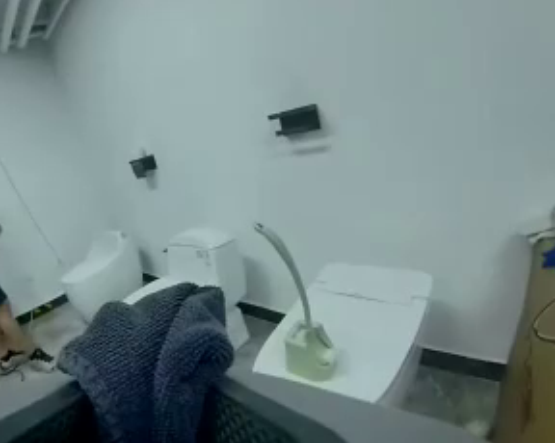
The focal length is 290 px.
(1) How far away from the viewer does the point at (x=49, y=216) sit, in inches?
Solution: 80.7 inches
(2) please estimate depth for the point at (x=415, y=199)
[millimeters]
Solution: 1107 millimeters
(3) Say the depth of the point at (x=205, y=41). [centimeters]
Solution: 124.5 centimeters
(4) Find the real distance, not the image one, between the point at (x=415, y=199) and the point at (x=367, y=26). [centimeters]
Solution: 60.7 centimeters
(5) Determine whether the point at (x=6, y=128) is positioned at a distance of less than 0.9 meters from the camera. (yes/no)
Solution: no
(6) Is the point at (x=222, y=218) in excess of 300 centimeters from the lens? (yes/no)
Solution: no
